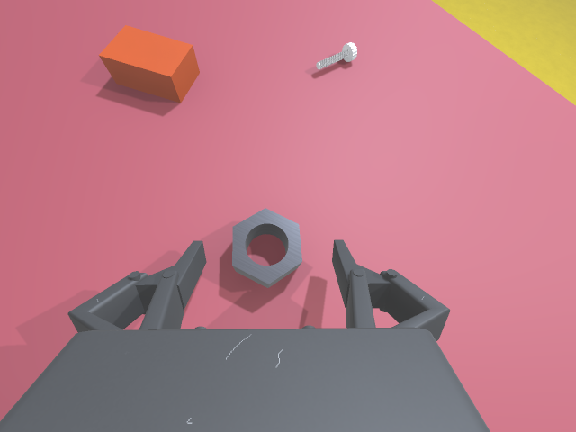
The nut seen at <262, 228> nearer to the lens than the bolt seen at <345, 56>? True or false?
True
The block seen at <151, 63> to the bolt seen at <345, 56>, how far? Report lengths in inches. Number only.
6.3
Work out whether the block seen at <151, 63> or point <426, 5> is the more distant one.
point <426, 5>
How far does the camera sit from point <374, 238>? Report lengths in inches. Number only.
6.7
From the camera's point of view, is point <558, 81> or point <239, 220> farther away?
point <558, 81>
Checking: how far is point <566, 119> from my camera right now? Report lengths in inches. Number only.
9.2
